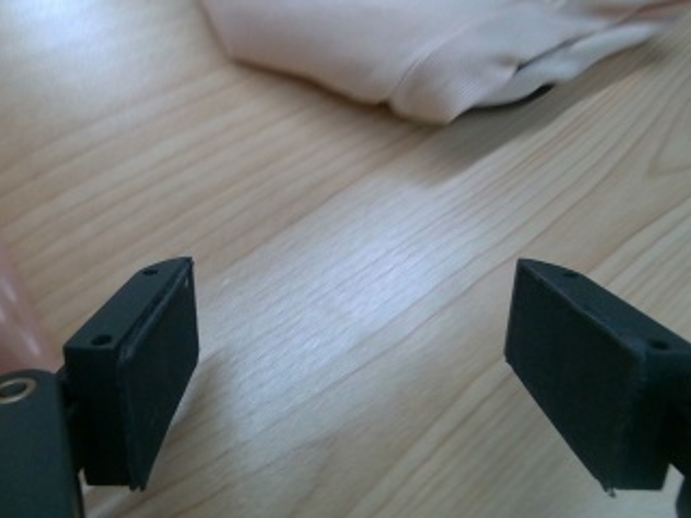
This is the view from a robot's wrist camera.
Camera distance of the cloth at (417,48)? 141 mm.
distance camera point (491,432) 111 mm.
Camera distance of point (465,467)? 107 mm.
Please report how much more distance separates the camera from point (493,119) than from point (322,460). 67 mm.
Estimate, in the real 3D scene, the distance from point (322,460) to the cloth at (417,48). 117 mm.
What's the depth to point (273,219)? 138 mm.
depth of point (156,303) 77 mm.
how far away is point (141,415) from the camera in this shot 67 mm.
